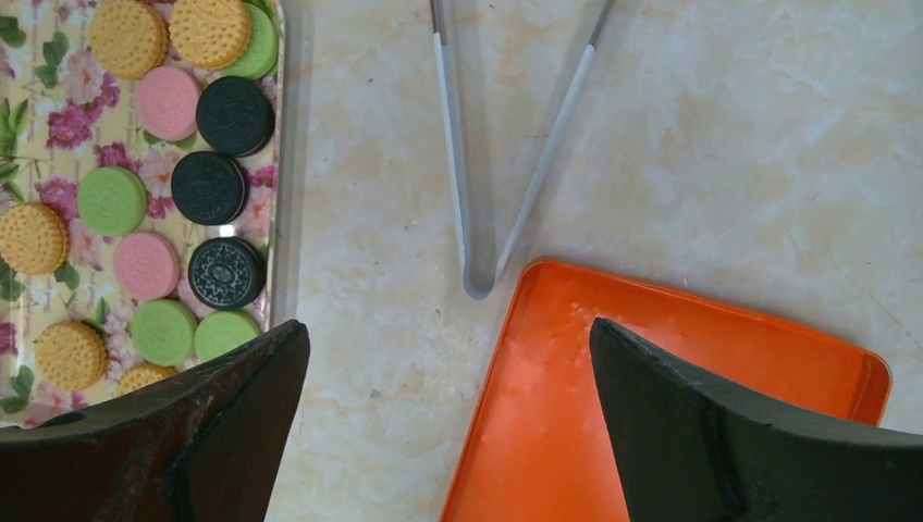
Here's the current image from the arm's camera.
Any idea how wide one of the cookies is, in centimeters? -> Looks like 4.8cm.
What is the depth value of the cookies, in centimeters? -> Looks like 28.5cm.
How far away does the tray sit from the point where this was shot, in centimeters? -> 30.7cm, roughly.
